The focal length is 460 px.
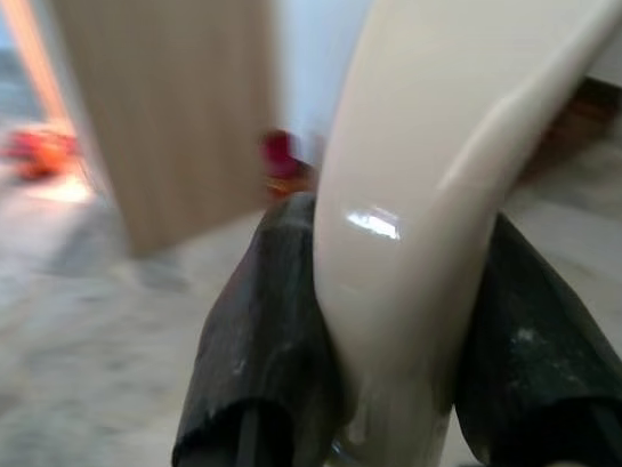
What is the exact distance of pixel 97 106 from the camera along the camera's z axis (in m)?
0.95

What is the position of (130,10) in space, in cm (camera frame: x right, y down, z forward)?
(-34.8, -43.0, 88.7)

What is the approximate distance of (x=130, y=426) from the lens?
2.844 feet

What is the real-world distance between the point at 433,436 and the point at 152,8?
3.317 feet

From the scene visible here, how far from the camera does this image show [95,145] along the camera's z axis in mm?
987

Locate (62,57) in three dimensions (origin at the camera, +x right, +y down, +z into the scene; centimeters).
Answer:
(-47.1, -33.3, 87.6)

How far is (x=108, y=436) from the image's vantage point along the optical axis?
0.86 m

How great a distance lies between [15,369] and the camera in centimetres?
95.6

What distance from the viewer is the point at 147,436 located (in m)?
0.85

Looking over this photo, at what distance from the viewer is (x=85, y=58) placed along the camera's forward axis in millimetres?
892

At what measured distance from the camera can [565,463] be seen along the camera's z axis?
0.245ft

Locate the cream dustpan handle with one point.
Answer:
(436,180)
